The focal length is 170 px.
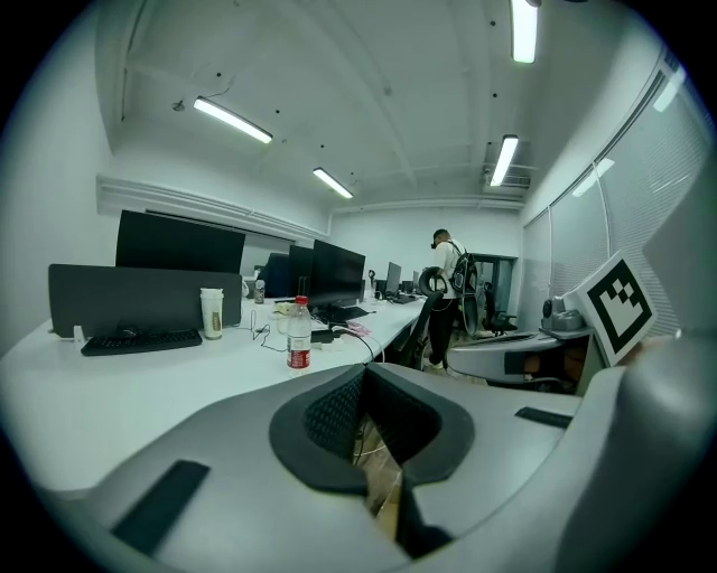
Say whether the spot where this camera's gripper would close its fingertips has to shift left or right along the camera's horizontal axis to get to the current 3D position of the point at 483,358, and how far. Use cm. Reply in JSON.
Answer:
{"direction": "right", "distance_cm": 9.1}

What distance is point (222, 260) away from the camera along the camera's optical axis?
0.703 metres

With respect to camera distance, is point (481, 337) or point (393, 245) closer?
point (481, 337)

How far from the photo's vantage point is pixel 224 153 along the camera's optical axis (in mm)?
2058

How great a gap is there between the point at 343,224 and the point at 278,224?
6.142 ft

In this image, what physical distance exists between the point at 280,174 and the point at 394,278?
3.371 m

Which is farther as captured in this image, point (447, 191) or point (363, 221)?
point (363, 221)

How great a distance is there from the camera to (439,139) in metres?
2.289

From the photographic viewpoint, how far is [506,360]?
10.0 centimetres

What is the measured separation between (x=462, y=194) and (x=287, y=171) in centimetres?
394.7

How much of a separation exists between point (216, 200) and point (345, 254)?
2742 mm

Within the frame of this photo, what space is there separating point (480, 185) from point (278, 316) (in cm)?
448.6

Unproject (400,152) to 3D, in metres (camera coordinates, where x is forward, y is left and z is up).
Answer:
(2.666, -0.710, 2.436)

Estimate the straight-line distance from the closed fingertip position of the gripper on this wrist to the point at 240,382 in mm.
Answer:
449

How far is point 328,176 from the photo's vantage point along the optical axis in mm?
2826

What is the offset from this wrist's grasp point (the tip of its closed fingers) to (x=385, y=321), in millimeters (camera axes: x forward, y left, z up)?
(1043, -156, -216)

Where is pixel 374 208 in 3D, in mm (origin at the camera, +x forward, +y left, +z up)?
(4109, -315, 1901)

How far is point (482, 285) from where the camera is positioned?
2.878 meters

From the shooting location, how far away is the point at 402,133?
2312mm

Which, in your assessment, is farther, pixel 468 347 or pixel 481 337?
pixel 481 337

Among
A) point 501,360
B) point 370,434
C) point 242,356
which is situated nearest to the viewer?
point 501,360

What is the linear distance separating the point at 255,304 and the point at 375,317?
906 mm

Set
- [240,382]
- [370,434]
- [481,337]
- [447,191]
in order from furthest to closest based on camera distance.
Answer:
[447,191]
[481,337]
[370,434]
[240,382]

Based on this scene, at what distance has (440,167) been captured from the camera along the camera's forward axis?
2978 millimetres

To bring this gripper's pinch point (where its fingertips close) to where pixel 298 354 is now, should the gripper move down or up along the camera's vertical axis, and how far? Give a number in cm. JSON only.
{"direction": "down", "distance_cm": 13.5}

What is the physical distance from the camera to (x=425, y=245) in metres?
3.726

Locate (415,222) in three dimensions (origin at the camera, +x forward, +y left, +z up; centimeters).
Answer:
(384.4, -126.4, 146.6)
